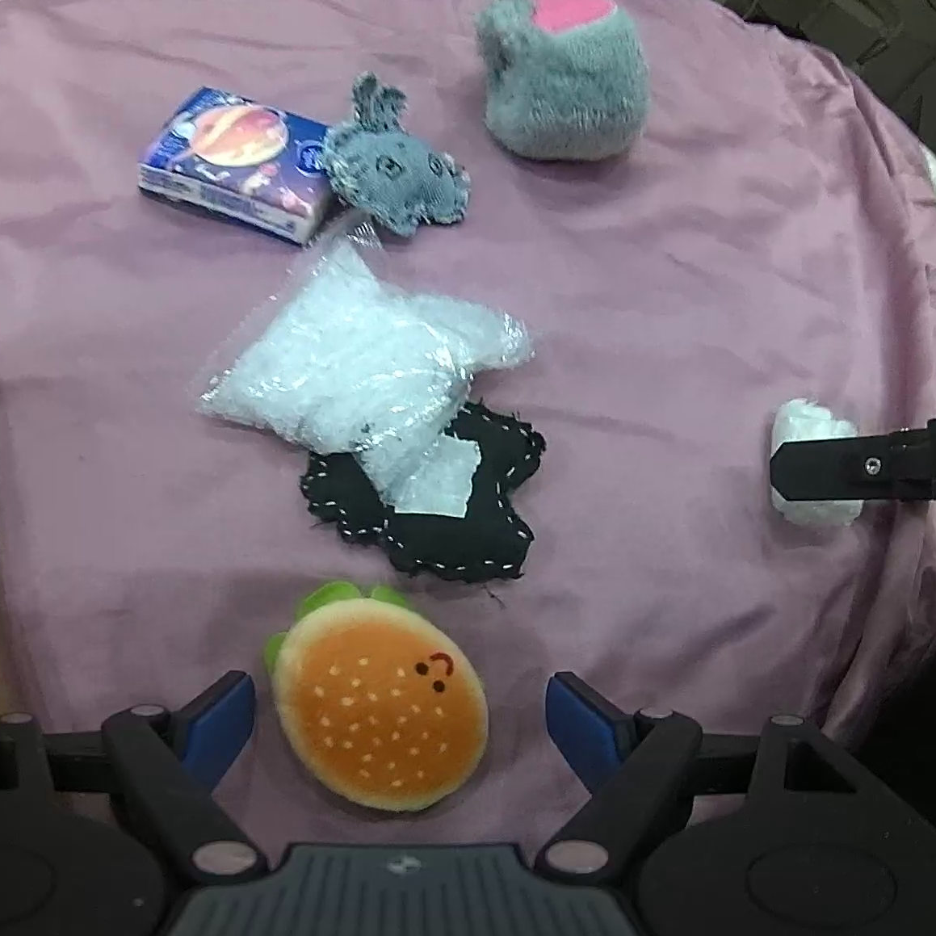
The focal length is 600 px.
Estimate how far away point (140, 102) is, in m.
0.197
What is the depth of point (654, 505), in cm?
18.5
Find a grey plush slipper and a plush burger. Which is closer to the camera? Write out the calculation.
Grey plush slipper: pixel (562, 81), depth ≈ 16.9 cm
Plush burger: pixel (380, 707), depth ≈ 13.6 cm
Depths: 13.6 < 16.9
Closer: plush burger
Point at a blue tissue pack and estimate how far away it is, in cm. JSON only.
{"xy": [235, 162], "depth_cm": 17.8}
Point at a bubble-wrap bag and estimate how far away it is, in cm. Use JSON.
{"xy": [360, 364], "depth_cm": 15.9}
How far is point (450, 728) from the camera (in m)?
0.139
